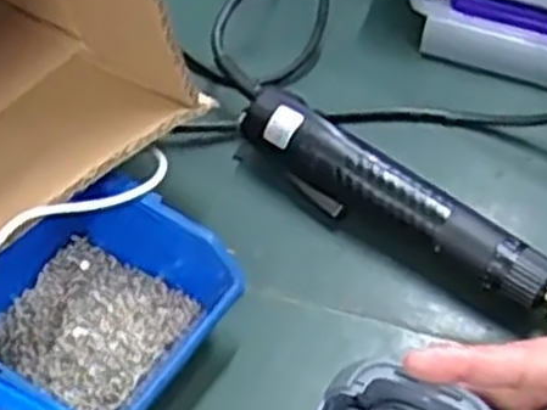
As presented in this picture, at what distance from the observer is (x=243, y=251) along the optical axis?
536mm

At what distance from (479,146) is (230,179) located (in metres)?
0.152

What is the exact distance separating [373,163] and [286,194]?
0.187 ft

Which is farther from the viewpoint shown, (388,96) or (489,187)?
(388,96)

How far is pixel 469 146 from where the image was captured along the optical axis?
56.6 centimetres

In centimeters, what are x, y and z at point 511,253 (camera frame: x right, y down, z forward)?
(12.4, 2.5, 48.3)

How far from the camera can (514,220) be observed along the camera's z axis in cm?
53.4

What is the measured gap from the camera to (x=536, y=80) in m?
0.594

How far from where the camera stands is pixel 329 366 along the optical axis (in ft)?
1.564

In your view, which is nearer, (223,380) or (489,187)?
(223,380)

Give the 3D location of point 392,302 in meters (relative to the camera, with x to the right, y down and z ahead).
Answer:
(0.065, 0.053, 0.504)

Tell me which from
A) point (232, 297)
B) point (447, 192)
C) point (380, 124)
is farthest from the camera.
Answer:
point (380, 124)

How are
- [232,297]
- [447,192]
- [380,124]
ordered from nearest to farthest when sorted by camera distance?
[232,297] → [447,192] → [380,124]

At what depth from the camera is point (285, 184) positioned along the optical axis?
54.5 centimetres

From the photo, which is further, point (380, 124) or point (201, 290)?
point (380, 124)

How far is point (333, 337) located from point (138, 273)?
0.360 ft

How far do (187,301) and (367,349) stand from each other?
0.098 meters

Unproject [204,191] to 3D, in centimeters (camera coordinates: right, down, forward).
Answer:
(-4.1, -0.8, 56.8)

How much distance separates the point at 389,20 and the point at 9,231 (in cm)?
29.9

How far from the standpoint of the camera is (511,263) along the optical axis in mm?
482

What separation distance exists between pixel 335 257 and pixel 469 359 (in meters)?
0.163

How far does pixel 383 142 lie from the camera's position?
557mm

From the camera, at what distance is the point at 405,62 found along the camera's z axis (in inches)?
24.17
